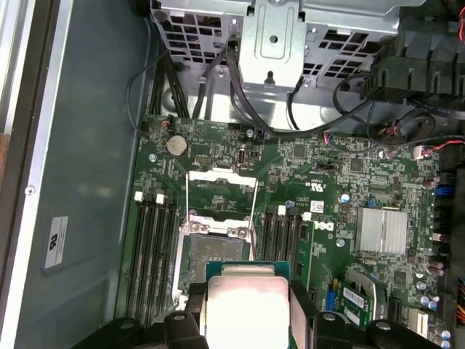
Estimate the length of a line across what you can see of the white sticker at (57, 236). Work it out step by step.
Real size ≈ 3.0 cm
Edges: (52, 266), (61, 216)
Size in the image = √((61 − 52)² + (266 − 216)²) = 51 px
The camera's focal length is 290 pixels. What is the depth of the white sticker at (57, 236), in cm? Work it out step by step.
Distance from the camera = focal length × real size / size in the image = 290 × 3.0 / 51 = 17.1 cm
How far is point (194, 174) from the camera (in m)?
0.287
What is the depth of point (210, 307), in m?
0.143
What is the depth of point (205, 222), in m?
0.278
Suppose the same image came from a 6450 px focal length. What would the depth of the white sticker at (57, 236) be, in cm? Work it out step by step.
Distance from the camera = focal length × real size / size in the image = 6450 × 3.0 / 51 = 379.4 cm
